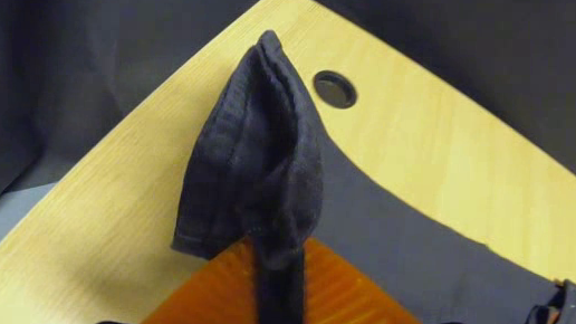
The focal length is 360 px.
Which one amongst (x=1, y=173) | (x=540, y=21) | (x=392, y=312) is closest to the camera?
(x=392, y=312)

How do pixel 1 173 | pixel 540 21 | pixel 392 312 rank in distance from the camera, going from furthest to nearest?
1. pixel 1 173
2. pixel 540 21
3. pixel 392 312

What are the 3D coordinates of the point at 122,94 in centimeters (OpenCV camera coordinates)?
(-31.8, -13.5, 62.0)

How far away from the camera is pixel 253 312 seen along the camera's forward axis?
97 mm

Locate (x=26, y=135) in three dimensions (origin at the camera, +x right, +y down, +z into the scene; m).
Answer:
(-0.474, -0.026, 0.524)

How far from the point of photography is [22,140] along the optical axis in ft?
1.702

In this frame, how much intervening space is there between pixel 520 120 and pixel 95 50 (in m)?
0.695

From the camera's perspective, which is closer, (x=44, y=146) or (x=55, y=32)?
(x=55, y=32)

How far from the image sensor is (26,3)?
1.004 ft

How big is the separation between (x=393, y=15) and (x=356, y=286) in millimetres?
400

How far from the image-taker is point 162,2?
0.474m

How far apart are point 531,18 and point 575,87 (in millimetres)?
145

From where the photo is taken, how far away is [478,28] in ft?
1.229

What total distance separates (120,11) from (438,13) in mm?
469

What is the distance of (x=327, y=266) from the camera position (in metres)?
0.122

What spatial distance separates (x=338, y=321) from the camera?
93mm

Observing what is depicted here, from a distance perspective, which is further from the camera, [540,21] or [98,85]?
[98,85]

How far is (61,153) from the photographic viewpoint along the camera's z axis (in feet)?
2.214

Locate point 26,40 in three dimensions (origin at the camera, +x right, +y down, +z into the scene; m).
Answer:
(-0.353, -0.162, 0.357)

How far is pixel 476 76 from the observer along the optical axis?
0.429 m

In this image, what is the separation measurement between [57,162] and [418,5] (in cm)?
77.9

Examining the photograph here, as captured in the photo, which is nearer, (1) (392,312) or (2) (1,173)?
(1) (392,312)

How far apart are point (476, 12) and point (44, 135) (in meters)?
0.772
